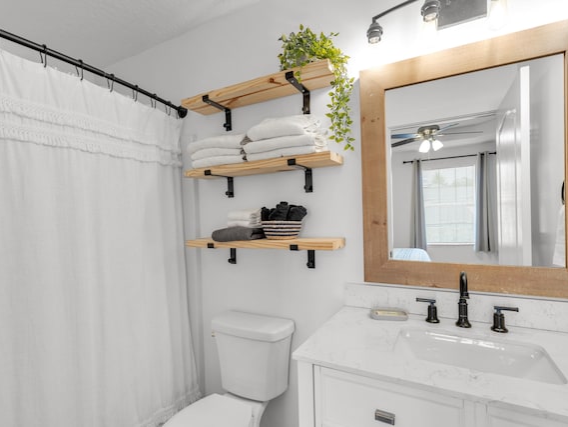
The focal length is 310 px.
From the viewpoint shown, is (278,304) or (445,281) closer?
(445,281)

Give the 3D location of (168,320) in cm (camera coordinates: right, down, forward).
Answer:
(-63, 58, 165)

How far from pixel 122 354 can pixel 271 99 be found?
1.43 m

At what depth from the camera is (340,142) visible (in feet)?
4.56

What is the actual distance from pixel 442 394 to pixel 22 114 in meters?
1.63

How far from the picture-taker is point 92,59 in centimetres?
201

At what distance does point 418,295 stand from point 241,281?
0.90 metres

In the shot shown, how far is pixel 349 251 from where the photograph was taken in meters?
1.39

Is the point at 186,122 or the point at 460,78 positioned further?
the point at 186,122

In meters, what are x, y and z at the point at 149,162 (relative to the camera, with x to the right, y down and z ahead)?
(-0.73, -0.27, 1.63)

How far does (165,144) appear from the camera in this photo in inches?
68.0

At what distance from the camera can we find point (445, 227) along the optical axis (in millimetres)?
1217

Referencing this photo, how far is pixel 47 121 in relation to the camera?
120 centimetres

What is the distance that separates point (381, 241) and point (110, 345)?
4.29ft

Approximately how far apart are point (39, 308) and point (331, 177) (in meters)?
1.31

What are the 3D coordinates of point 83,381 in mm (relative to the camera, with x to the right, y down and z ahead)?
(-849, 708, 1269)

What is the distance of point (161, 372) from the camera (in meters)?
1.60

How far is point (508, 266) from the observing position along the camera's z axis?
3.66ft

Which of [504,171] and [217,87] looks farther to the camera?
[217,87]

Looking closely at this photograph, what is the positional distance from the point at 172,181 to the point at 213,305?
76cm

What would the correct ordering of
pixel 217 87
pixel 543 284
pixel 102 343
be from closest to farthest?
1. pixel 543 284
2. pixel 102 343
3. pixel 217 87

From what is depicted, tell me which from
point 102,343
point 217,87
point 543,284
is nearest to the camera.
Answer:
point 543,284

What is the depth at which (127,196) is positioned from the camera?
1.50 metres
